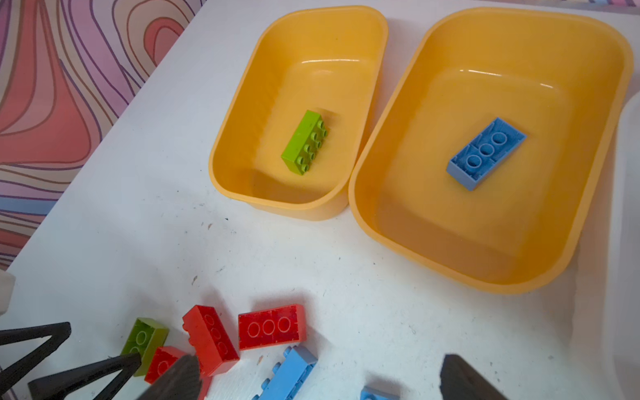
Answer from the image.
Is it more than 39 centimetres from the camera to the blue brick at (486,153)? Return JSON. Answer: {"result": false}
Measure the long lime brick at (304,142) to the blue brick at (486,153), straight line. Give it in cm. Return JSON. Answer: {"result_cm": 18.5}
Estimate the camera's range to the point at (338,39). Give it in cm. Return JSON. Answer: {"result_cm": 36.5}
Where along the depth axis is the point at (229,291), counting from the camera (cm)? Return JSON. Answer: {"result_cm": 31.1}
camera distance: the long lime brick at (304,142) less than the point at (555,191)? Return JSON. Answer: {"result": false}
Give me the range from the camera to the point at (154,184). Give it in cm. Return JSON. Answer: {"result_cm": 40.8}
